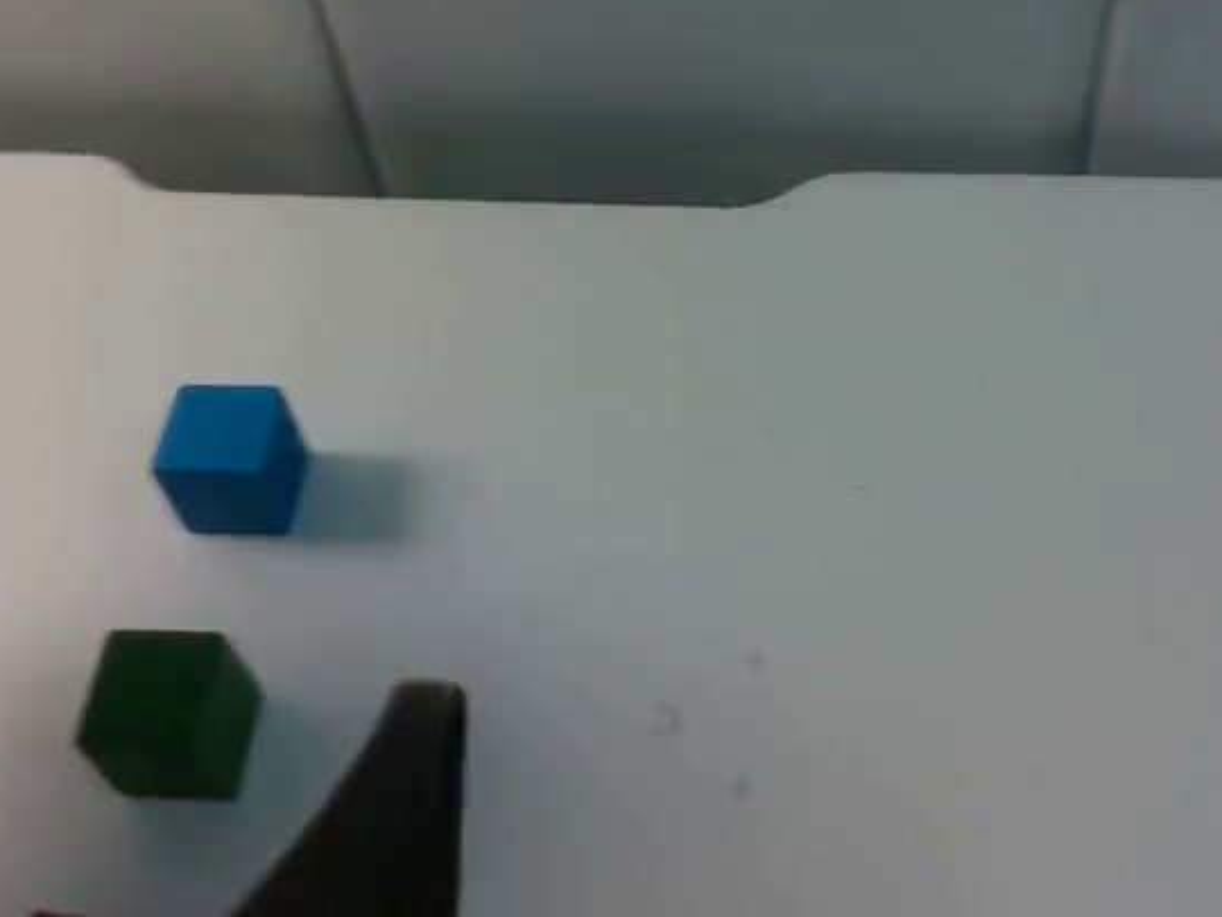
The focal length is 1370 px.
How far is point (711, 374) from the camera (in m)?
0.639
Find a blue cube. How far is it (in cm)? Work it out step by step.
Location: (231, 458)
Edge pixels: (155, 457), (306, 462)
Size in the image = sqrt((306 - 155)^2 + (462 - 457)^2) = 151 px
Actual size: about 7.0 cm
Depth = focal length * actual size / size in the image = 1370 * 7.0 / 151 = 63.5 cm
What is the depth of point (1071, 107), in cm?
70.3
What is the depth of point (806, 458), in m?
0.602
